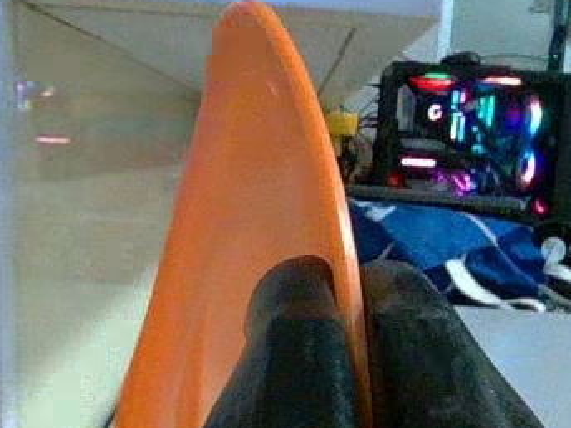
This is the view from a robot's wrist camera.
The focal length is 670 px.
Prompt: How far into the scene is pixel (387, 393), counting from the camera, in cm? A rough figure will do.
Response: 7 centimetres

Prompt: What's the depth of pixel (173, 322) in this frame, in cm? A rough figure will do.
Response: 24 centimetres

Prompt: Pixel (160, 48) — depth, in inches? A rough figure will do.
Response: 16 inches

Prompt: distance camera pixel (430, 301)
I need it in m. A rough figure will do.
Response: 0.08 metres

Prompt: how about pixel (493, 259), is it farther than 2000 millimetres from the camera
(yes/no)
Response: no

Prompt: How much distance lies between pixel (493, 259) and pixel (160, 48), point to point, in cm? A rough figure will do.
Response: 75 centimetres

